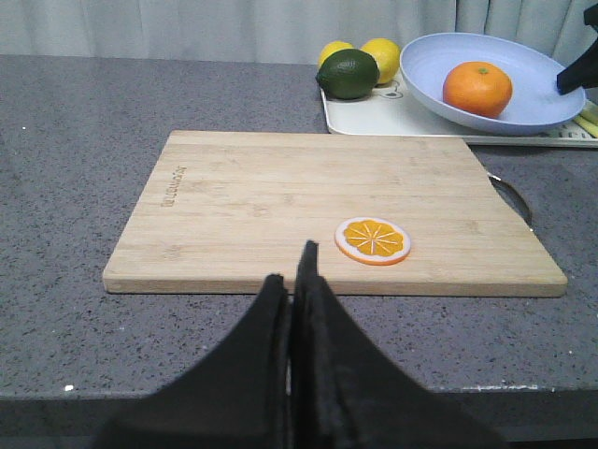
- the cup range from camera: Not in view.
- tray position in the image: (x=374, y=116)
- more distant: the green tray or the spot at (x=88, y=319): Not in frame.
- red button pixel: Not in this picture.
